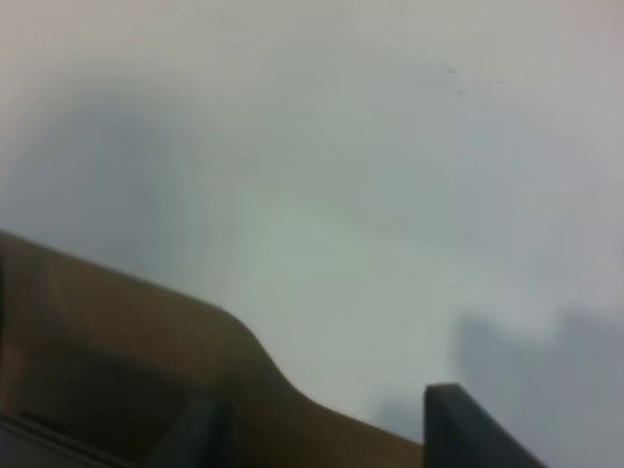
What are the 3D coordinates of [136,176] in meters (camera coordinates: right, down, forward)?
(-0.086, -0.028, 0.346)

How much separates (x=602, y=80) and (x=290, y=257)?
0.541ft

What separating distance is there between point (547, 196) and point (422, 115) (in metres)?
0.068

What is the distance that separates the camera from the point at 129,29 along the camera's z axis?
1.197 ft

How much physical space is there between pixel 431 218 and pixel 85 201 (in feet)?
0.549

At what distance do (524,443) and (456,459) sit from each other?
22.2 cm

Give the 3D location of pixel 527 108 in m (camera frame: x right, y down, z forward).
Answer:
(0.100, -0.058, 0.333)

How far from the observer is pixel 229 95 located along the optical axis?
13.83 inches

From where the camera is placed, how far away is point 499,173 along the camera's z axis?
328 millimetres

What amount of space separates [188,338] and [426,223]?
122 mm

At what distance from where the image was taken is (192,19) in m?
0.362

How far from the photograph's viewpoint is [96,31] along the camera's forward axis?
36.7cm

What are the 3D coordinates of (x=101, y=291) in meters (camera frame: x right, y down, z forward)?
(-0.100, 0.027, 0.335)

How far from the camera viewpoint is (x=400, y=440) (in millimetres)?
302

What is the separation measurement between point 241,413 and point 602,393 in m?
0.154

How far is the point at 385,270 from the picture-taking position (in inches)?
12.72

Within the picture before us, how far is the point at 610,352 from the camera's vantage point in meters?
0.304

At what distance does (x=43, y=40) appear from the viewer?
1.216 feet
